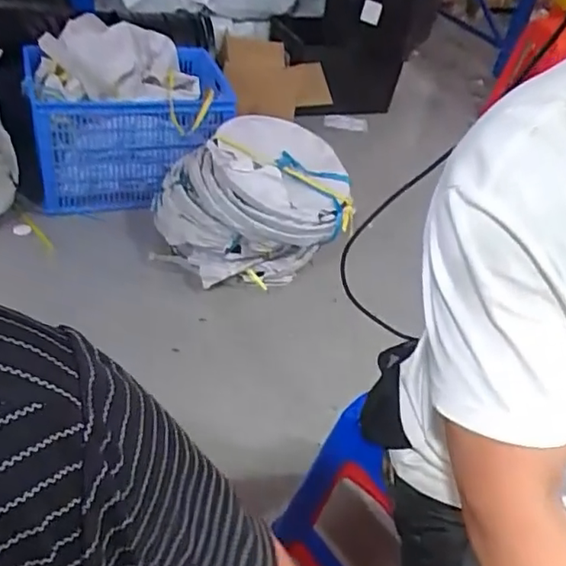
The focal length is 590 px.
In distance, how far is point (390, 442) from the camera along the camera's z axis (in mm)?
785

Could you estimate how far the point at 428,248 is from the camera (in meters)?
0.489

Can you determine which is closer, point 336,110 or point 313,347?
point 313,347

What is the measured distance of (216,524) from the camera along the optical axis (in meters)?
0.319

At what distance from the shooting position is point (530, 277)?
17.23 inches

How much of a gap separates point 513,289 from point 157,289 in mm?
1385

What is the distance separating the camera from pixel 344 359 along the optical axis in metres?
1.644

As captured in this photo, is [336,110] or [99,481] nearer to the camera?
[99,481]

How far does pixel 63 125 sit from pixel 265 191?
0.672 meters

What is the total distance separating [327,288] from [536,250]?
141.9 centimetres

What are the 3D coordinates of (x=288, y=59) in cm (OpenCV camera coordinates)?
(2.6, -103.5, 274.6)

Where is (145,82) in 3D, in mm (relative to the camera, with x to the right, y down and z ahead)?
(-435, -635, 1878)

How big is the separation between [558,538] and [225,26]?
2.658 metres

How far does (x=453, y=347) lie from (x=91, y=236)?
5.009 feet

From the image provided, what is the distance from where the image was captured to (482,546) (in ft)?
1.465

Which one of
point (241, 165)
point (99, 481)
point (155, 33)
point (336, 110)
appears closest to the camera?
point (99, 481)

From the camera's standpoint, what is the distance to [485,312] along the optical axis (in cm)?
44.9

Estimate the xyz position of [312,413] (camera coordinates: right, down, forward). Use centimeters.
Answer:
(7.5, 33.4, 152.6)

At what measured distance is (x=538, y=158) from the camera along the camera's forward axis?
41.2 cm

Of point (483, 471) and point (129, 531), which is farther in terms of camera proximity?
point (483, 471)

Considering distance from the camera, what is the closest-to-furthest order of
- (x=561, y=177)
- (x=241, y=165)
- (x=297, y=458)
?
1. (x=561, y=177)
2. (x=297, y=458)
3. (x=241, y=165)

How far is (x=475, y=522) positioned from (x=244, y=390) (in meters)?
1.150

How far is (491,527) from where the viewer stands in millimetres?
442
